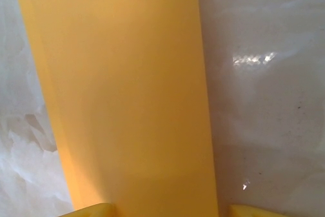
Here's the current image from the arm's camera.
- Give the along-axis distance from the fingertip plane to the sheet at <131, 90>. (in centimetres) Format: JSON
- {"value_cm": 2.1}
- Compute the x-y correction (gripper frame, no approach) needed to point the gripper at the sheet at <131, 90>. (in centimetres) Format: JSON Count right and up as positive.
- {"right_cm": -1.5, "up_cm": 4.1}
